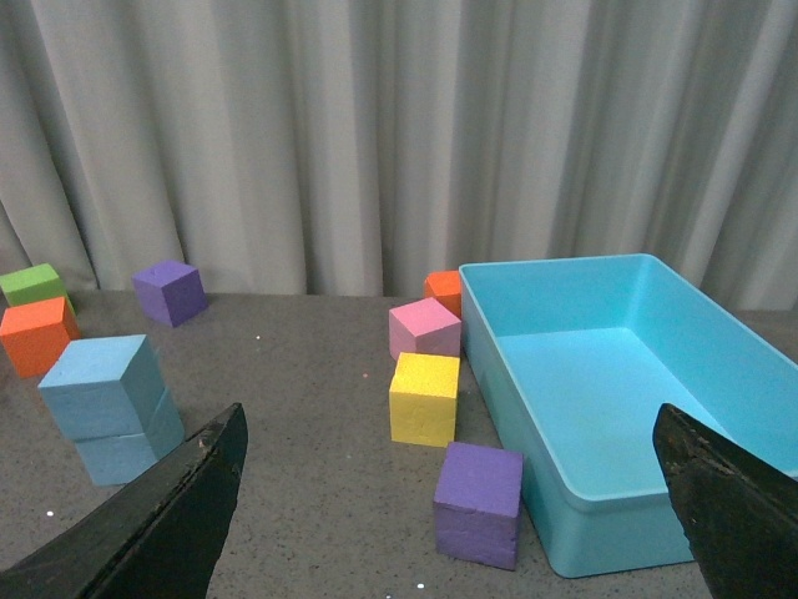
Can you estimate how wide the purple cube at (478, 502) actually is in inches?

2.3 inches

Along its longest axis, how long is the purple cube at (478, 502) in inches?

3.3 inches

